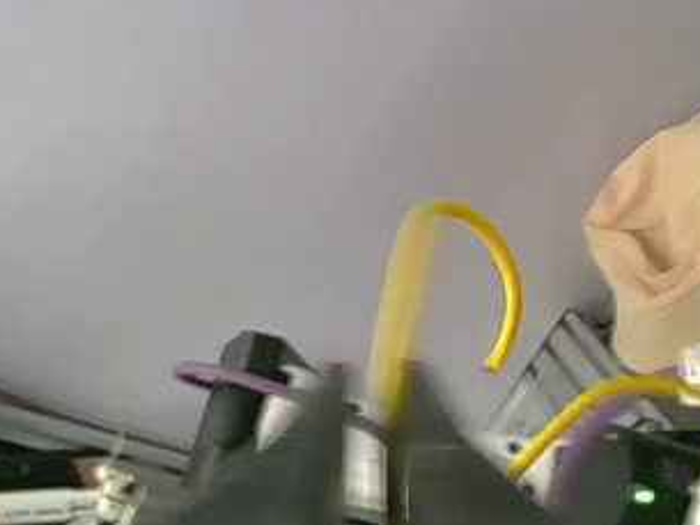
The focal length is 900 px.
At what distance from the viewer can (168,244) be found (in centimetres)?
78.5

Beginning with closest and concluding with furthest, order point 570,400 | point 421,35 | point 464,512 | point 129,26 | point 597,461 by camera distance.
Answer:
point 464,512 → point 597,461 → point 129,26 → point 421,35 → point 570,400

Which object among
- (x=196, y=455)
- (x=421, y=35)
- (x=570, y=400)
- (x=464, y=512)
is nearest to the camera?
(x=464, y=512)

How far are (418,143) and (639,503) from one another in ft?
1.623

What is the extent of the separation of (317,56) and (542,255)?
0.302m

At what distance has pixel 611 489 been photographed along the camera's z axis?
13.45 inches

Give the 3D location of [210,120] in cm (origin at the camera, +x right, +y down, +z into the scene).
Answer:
(-11.3, -11.6, 74.1)

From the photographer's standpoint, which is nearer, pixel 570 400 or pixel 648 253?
pixel 648 253

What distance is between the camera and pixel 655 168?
78.8 cm

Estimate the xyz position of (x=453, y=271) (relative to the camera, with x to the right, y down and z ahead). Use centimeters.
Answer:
(10.0, 0.9, 85.9)

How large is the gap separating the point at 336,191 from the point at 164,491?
356mm

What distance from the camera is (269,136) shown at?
2.487 feet

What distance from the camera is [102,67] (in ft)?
2.309

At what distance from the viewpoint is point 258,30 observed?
71.5 centimetres

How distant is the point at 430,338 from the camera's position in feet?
2.922

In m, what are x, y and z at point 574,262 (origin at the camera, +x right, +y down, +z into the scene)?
(0.224, 0.000, 0.883)

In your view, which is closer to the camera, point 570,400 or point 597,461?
point 597,461

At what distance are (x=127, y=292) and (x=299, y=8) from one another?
0.945 ft

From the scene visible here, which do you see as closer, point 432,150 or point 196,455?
point 196,455

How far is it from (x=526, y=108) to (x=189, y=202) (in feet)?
1.005

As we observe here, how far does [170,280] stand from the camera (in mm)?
802

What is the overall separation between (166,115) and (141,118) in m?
0.020

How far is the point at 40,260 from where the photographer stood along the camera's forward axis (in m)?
0.769
